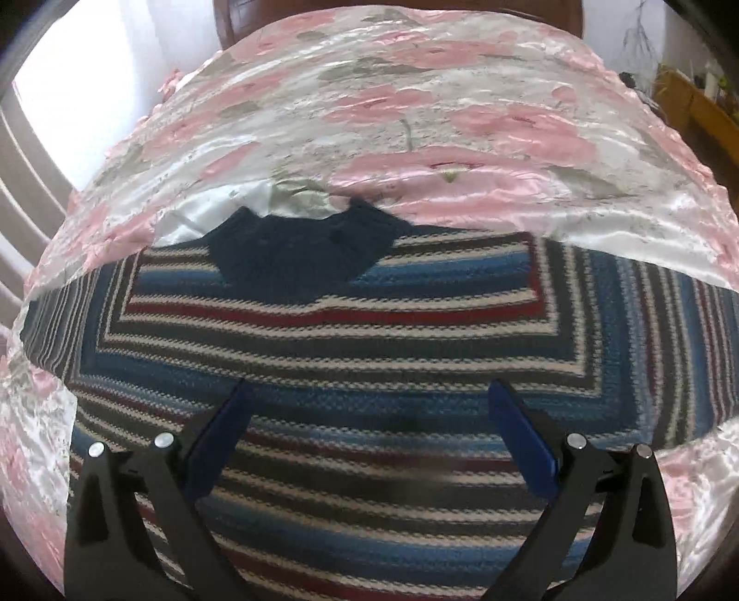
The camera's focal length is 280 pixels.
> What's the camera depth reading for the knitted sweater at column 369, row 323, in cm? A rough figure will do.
20 centimetres
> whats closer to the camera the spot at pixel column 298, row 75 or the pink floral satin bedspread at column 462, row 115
the pink floral satin bedspread at column 462, row 115
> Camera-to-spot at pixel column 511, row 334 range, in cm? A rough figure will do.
17 centimetres
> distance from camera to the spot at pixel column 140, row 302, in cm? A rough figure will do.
23 centimetres
